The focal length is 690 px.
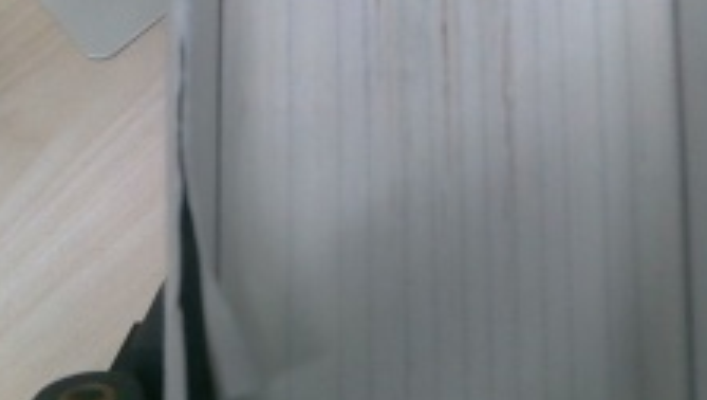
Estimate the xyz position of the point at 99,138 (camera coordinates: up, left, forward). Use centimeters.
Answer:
(2.5, 10.4, 27.6)

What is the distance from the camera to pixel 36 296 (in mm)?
267

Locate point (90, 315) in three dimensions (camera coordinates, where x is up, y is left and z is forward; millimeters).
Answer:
(-47, 106, 269)

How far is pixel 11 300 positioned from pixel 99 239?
43mm

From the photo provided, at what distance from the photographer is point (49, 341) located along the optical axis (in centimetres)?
26.5

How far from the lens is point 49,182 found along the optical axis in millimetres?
272

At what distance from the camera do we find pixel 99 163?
275 millimetres

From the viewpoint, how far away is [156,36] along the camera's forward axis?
0.28 meters

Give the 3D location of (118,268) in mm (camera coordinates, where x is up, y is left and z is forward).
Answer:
(-28, 95, 272)

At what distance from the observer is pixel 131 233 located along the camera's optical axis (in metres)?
0.27

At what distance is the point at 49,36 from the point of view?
278 millimetres

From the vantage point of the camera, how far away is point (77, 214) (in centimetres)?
27.2

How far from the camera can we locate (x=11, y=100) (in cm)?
27.3
